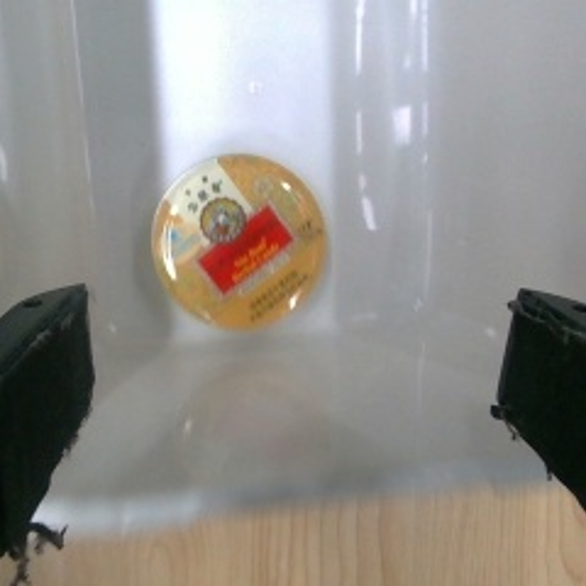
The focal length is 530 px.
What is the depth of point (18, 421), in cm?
7.1
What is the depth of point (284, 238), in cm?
21.8
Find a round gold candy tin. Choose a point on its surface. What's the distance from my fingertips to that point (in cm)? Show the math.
Where the fingertips would meet: pixel (285, 323), depth ≈ 11.2 cm
Round gold candy tin: pixel (238, 235), depth ≈ 21.6 cm
Forward = object depth − fingertip depth = 21.6 − 11.2 = 10.4 cm
Right of the fingertips ≈ -1.1 cm
Down from the fingertips ≈ -3.0 cm
Total distance = √(forward² + right² + down²) = √(10.4² + (-1.1)² + (-3.0)²) = 10.9 cm
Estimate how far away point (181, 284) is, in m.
0.22
